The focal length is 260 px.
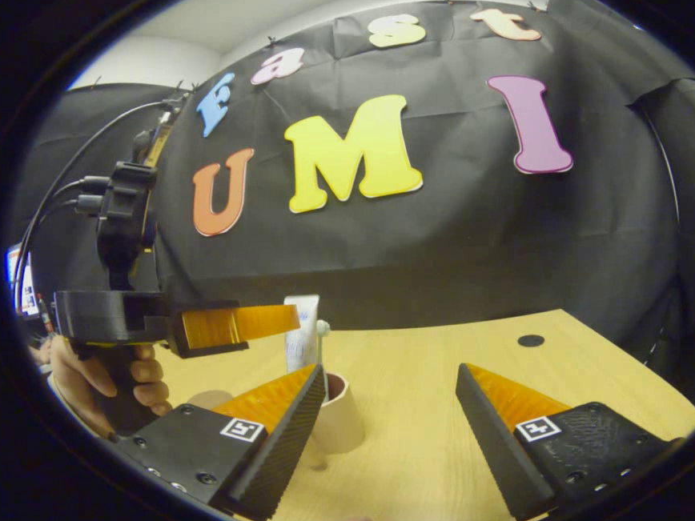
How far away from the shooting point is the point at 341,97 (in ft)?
1.955

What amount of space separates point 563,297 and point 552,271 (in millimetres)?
79

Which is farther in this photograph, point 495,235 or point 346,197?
point 346,197

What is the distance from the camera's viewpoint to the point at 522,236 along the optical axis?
0.438 metres

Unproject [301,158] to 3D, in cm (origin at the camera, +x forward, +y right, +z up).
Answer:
(65.4, -13.7, 31.6)

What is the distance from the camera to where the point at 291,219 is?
66.6 centimetres

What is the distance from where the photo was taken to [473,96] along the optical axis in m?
0.441

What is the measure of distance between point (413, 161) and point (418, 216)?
148 mm

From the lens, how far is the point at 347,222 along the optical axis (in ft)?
1.968

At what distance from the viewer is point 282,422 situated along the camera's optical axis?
8.3 cm

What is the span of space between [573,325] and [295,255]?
0.672 m

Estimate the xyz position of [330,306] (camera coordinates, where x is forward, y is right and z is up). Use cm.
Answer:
(63.3, -4.5, -12.9)

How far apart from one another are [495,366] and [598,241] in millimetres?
397

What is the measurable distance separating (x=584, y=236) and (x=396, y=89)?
0.624 metres

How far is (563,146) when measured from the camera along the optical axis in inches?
13.63

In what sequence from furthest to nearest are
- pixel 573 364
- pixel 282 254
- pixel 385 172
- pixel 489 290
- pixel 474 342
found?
1. pixel 282 254
2. pixel 385 172
3. pixel 489 290
4. pixel 474 342
5. pixel 573 364

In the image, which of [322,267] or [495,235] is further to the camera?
[322,267]

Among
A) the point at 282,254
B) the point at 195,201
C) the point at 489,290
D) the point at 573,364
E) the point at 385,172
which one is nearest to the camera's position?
the point at 573,364

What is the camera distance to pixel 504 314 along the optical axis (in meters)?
0.483

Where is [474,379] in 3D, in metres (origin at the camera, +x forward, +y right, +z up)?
(0.109, 0.064, -0.072)

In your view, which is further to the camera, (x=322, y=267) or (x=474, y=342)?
(x=322, y=267)

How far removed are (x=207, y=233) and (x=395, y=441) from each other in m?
0.871

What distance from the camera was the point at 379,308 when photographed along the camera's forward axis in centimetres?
58.7
